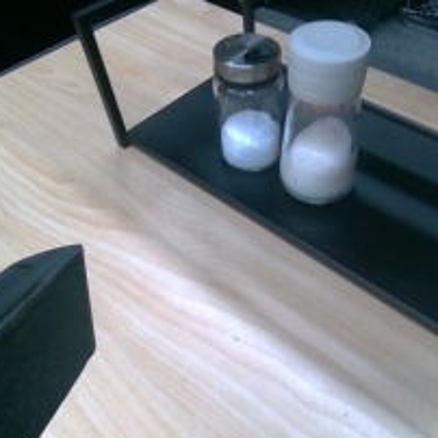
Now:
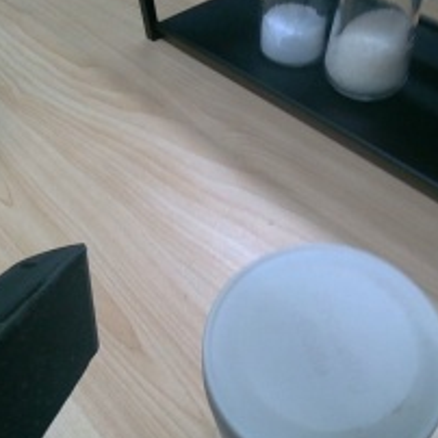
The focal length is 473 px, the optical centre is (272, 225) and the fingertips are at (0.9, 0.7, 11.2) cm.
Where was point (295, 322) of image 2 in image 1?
out of view
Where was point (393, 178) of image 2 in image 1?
[346, 282]
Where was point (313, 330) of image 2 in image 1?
out of view
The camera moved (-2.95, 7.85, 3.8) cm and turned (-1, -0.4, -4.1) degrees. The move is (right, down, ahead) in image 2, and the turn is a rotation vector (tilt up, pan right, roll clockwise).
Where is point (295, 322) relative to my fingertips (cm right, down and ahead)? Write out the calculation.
In image 1: out of view, so can't triangulate
Depth ≈ 12.2 cm
Right of the camera = (x - centre x) * depth / focal length = (295 - 272) * 12.2 / 473 = 0.6 cm
Down from the camera = (y - centre y) * depth / focal length = (322 - 225) * 12.2 / 473 = 2.5 cm
From the fingertips = (right, down, depth) - fingertips = (0.6, 2.5, 12.2) - (0.9, 0.7, 11.2) = (-0.3, 1.8, 1.0) cm
Between the fingers? no
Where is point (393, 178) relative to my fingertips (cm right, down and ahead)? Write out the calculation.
In image 1: (346, 282)
Lens distortion: small
Corrected for the turn = (346, 282) rotated by (1, 0.4, 4.1) degrees = (345, 279)
Shift in y = 279 - 178 = 101 px
Pixels from centre = 279 - 225 = 54 px
Depth = (focal length * move down - pixels from centre * move ahead) / shift = (473 * 7.85 - 54 * 3.8) / 101 = (3713.05 - 205.2) / 101 = 3507.85 / 101 = 34.7 cm
Right of the camera = (x - centre x) * depth / focal length = (393 - 272) * 34.7 / 473 = 8.9 cm
Down from the camera = (y - centre y) * depth / focal length = (178 - 225) * 34.7 / 473 = -3.4 cm
From the fingertips = (right, down, depth) - fingertips = (8.9, -3.4, 34.7) - (0.9, 0.7, 11.2) = (8.0, -4.1, 23.5) cm
Between the fingers? no
